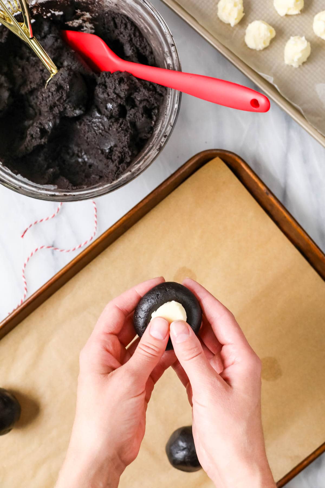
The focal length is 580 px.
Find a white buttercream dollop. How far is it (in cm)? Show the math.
Pixel: (170, 312)
Endpoints: (152, 312), (185, 312)
Span in pixels = 185 − 152 = 33 px
Actual span ≈ 3.1 cm
Distance = focal length × actual span ÷ span in pixels = 580 × 3.1 ÷ 33 = 54.5 cm
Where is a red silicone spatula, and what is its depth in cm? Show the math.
Pixel: (166, 76)
Endpoints: (64, 38), (268, 108)
Span in pixels = √((268 − 64)² + (108 − 38)²) = 216 px
Actual span ≈ 19.9 cm
Distance = focal length × actual span ÷ span in pixels = 580 × 19.9 ÷ 216 = 53.4 cm
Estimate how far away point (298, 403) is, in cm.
64.0
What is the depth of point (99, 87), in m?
0.560
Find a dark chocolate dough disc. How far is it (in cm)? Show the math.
Pixel: (162, 299)
Endpoints: (134, 311), (198, 302)
Span in pixels = √((198 − 134)² + (311 − 302)²) = 65 px
Actual span ≈ 6.2 cm
Distance = focal length × actual span ÷ span in pixels = 580 × 6.2 ÷ 65 = 55.3 cm
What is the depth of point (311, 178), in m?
0.667
